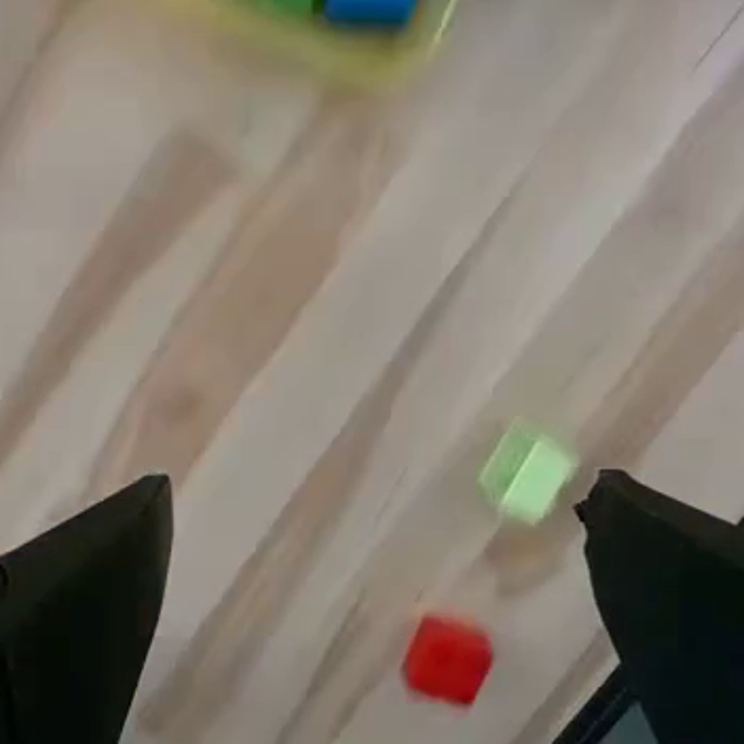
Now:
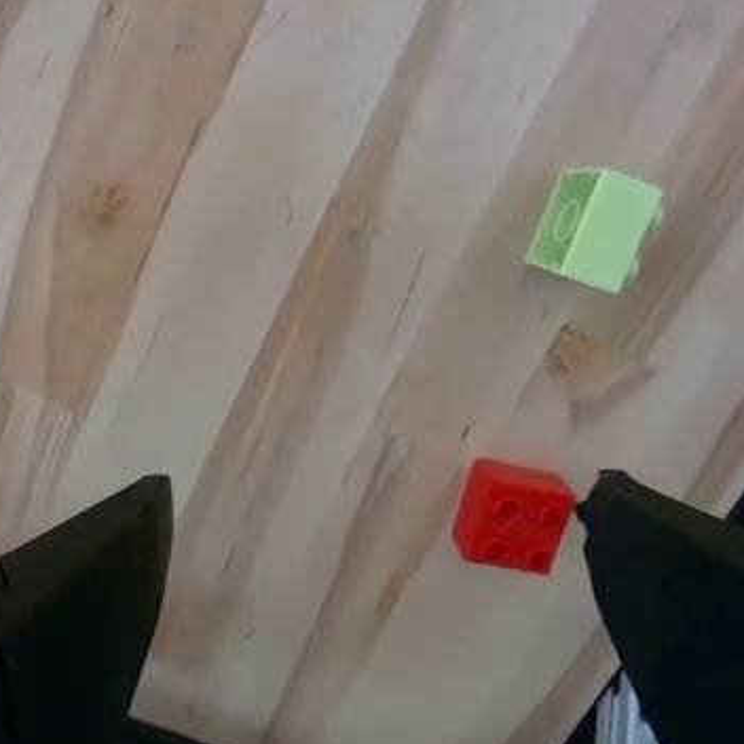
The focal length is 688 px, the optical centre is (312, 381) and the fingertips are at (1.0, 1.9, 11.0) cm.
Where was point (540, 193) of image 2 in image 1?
[497, 430]
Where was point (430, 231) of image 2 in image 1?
[413, 450]
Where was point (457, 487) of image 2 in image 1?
[409, 634]
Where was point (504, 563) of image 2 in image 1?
[438, 695]
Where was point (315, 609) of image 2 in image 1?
[290, 713]
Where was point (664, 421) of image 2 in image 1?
[567, 603]
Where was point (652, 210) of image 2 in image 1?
[564, 475]
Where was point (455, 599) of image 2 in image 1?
[398, 717]
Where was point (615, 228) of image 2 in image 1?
[540, 482]
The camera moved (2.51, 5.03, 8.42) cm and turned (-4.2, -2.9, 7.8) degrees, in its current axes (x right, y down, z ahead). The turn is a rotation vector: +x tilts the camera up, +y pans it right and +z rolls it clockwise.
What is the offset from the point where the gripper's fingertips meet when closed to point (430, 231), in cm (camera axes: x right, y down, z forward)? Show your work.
Same point in image 1: (413, 450)
Lens distortion: small
Corrected for the turn = (413, 450) rotated by (4.2, 2.9, -7.8) degrees = (453, 383)
Disparity in y = 383 - 231 = 152 px
Pixels from centre = 383 - 381 = 2 px
Depth = (focal length × move down - pixels from centre × move ahead) / disparity = (688 × 5.03 - 2 × 8.42) / 152 = (3460.64 - 16.84) / 152 = 3443.8 / 152 = 22.7 cm
Right of the camera = (x - centre x) × depth / focal length = (430 - 312) × 22.7 / 688 = 3.9 cm
Down from the camera = (y - centre y) × depth / focal length = (231 - 381) × 22.7 / 688 = -4.9 cm
Offset = (right, down, depth) - fingertips = (3.9, -4.9, 22.7) - (1.0, 1.9, 11.0) = (2.9, -6.8, 11.7) cm
Would closing now pinch that exact spot? no
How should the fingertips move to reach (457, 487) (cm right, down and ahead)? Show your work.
Same point in image 1: (409, 634)
Lens distortion: small
Corrected for the turn = (409, 634) rotated by (4.2, 2.9, -7.8) degrees = (472, 563)
Disparity in y = 563 - 487 = 76 px
Pixels from centre = 563 - 381 = 182 px
Depth = (focal length × move down - pixels from centre × move ahead) / disparity = (688 × 5.03 - 182 × 8.42) / 76 = (3460.64 - 1532.44) / 76 = 1928.2 / 76 = 25.4 cm
Right of the camera = (x - centre x) × depth / focal length = (457 - 312) × 25.4 / 688 = 5.4 cm
Down from the camera = (y - centre y) × depth / focal length = (487 - 381) × 25.4 / 688 = 3.9 cm
Offset = (right, down, depth) - fingertips = (5.4, 3.9, 25.4) - (1.0, 1.9, 11.0) = (4.4, 2.0, 14.4) cm
Would closing now pinch that exact spot? no
